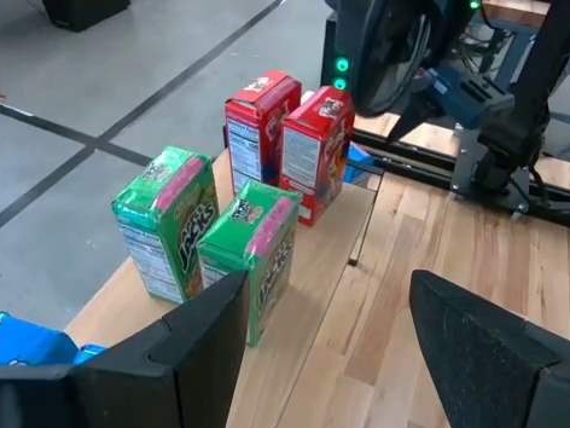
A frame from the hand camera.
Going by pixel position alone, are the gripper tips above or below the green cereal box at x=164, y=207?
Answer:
Below
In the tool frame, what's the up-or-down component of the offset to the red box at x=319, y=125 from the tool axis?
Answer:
Up: 1.8 centimetres
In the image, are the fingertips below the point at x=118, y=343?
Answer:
No
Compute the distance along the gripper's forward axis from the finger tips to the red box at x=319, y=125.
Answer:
24.5 centimetres
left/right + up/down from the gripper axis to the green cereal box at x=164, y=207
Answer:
Left: 10.3 centimetres, then down: 2.7 centimetres
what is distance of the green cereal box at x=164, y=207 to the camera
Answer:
26.7 centimetres
